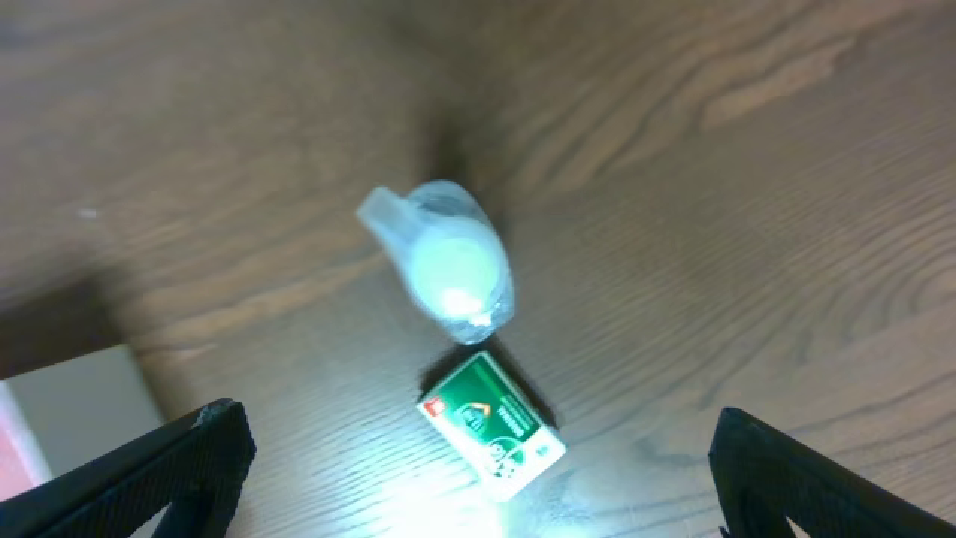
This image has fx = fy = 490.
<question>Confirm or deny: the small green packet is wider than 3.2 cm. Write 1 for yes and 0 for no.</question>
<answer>1</answer>
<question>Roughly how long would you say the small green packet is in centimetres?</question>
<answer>It's 8.5 cm long.</answer>
